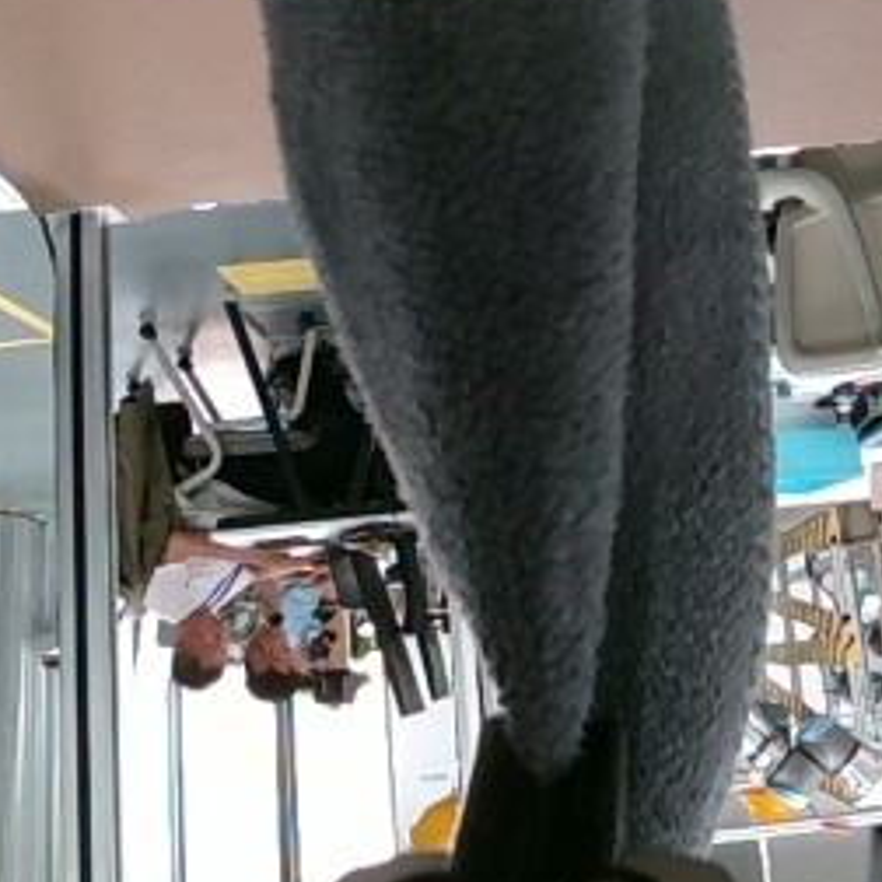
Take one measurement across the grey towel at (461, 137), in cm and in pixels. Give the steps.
Real size ≈ 5.6 cm
Edges: (289, 172), (739, 82)
Size in pixels = √((739 − 289)² + (172 − 82)²) = 459 px
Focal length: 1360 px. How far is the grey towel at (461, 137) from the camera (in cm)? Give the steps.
Distance = focal length × real size ÷ size in pixels = 1360 × 5.6 ÷ 459 = 16.6 cm
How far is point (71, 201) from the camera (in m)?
1.187
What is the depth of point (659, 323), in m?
0.161
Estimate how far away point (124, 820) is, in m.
1.194
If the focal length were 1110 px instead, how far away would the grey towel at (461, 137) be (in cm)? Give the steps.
Distance = focal length × real size ÷ size in pixels = 1110 × 5.6 ÷ 459 = 13.5 cm
